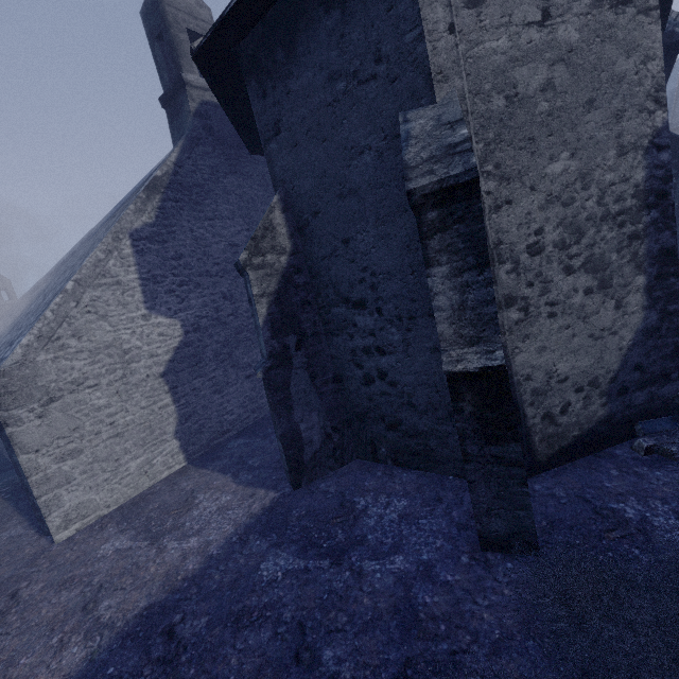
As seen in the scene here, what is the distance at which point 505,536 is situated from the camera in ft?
12.3

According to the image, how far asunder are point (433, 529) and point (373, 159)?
4970mm

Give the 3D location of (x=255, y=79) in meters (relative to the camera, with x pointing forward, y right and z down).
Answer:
(5.44, -1.35, -4.17)

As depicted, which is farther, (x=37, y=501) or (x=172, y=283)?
(x=172, y=283)

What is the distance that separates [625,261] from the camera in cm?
473

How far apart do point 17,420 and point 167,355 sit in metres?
2.84

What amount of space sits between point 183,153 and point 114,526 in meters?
8.84

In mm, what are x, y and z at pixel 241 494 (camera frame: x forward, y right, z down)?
(6309, -1824, 2888)

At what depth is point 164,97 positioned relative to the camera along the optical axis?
9898 millimetres

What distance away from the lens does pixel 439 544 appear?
414 cm

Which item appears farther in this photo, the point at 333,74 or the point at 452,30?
the point at 333,74

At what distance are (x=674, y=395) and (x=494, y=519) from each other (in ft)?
12.2

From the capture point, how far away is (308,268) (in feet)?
19.4

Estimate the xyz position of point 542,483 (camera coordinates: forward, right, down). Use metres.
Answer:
(4.71, 2.82, 1.99)

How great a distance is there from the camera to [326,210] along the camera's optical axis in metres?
5.33

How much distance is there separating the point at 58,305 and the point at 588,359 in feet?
30.2

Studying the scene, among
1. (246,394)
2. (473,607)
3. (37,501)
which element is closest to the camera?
(473,607)

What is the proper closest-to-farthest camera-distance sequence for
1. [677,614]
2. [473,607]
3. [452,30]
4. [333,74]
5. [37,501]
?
[677,614]
[473,607]
[452,30]
[333,74]
[37,501]

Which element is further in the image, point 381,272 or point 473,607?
point 381,272

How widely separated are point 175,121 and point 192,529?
10756mm

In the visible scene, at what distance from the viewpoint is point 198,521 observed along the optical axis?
583 centimetres

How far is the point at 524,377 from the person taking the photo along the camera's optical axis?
15.3 feet

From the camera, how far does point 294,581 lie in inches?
163
